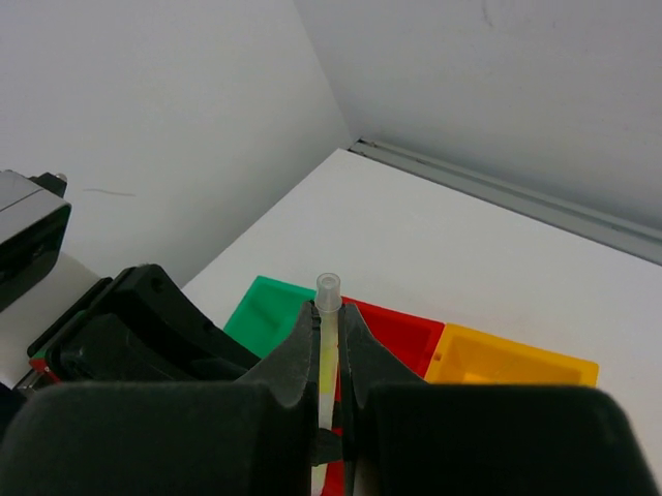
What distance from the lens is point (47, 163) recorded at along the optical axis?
1.909ft

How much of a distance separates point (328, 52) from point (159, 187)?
15.05 inches

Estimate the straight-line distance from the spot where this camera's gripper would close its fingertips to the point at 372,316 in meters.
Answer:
0.26

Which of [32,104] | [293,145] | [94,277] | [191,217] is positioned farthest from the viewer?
[293,145]

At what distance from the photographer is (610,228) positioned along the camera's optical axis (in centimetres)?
46.5

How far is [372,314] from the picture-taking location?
39.9 cm

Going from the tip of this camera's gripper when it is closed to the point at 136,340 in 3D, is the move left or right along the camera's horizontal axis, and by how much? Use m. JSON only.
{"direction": "left", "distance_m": 0.076}

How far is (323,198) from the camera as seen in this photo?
0.68 metres

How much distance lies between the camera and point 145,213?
0.69 meters

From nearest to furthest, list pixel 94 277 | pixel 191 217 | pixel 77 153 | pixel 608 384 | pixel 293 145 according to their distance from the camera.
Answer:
pixel 94 277 < pixel 608 384 < pixel 77 153 < pixel 191 217 < pixel 293 145

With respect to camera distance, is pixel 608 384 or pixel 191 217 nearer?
pixel 608 384

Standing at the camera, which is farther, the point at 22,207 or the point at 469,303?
the point at 469,303

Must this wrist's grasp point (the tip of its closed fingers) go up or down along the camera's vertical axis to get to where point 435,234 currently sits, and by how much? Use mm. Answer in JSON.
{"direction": "up", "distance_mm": 46}

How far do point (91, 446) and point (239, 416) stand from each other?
1.1cm

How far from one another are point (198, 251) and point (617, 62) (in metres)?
0.69

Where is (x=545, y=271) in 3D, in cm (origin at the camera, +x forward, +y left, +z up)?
(44.4, -23.0, -2.2)

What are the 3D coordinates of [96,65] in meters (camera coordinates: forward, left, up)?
(0.570, 0.339, 0.263)

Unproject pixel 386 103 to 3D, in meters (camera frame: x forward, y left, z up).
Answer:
(0.700, -0.086, 0.254)

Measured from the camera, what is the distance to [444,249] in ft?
1.69

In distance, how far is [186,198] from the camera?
2.397 feet

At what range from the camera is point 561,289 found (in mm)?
423

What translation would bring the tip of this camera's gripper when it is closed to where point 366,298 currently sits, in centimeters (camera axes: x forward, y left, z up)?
(36.5, -4.0, -3.6)

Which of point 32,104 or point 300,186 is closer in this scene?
point 32,104

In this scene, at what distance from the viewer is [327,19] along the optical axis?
2.178 ft

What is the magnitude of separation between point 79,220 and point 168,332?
57.5 cm

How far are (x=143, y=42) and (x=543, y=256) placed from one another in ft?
2.04

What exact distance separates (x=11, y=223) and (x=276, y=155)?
0.71 metres
